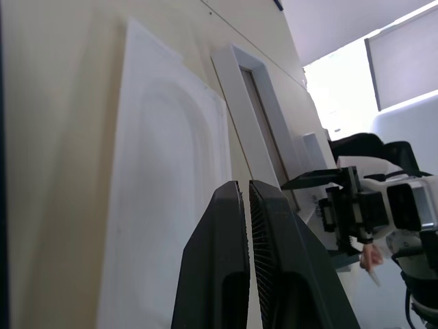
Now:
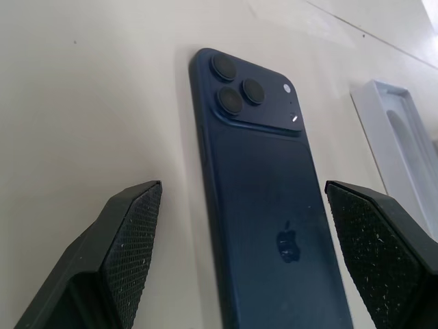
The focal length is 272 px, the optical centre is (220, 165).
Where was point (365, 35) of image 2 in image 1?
[211, 13]
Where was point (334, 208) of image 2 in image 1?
on the gripper
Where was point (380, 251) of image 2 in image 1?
on the gripper
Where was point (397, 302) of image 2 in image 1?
on the gripper
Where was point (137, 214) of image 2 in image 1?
on the gripper
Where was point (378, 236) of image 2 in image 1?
on the gripper
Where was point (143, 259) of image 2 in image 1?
on the gripper
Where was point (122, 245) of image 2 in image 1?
on the gripper
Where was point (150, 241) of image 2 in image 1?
on the gripper
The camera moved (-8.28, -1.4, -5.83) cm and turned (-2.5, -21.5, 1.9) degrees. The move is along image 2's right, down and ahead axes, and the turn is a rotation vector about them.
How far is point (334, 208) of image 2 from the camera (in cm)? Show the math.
Match in image 1: it moves with the camera, so can't triangulate
Depth ~ 9.9 cm
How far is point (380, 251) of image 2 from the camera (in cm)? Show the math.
Match in image 1: it moves with the camera, so can't triangulate
Depth ~ 6.8 cm
